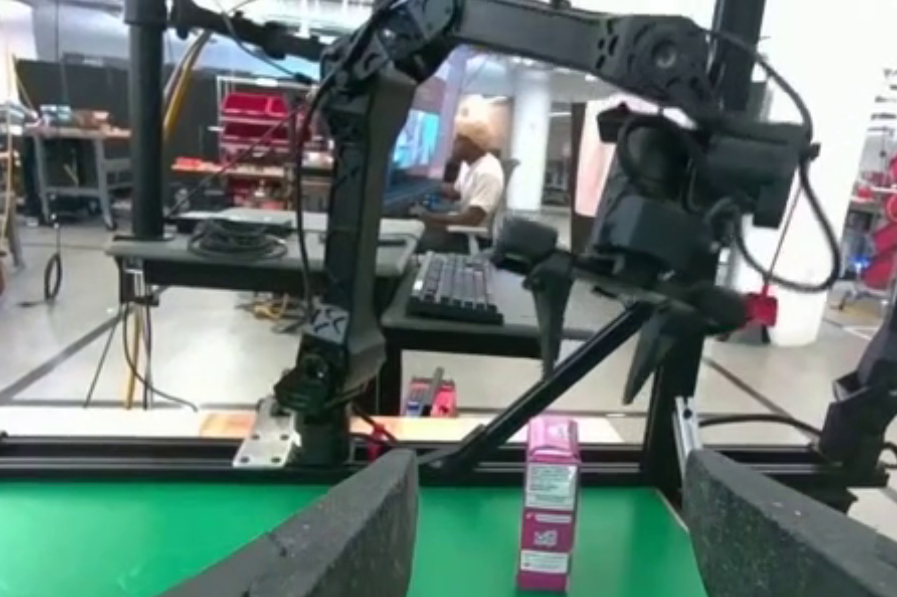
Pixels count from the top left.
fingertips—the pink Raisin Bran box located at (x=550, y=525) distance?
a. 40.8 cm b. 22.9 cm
a. 40.8 cm
